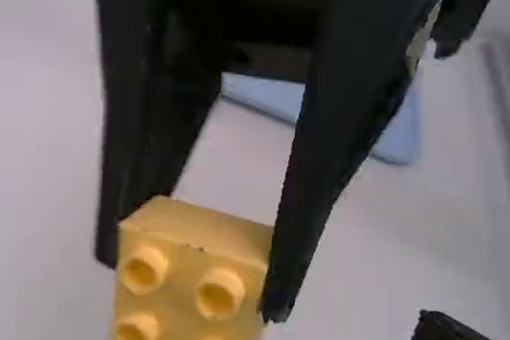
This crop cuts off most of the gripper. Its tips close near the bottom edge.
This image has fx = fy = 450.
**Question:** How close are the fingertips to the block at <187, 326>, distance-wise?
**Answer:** approx. 0.4 centimeters

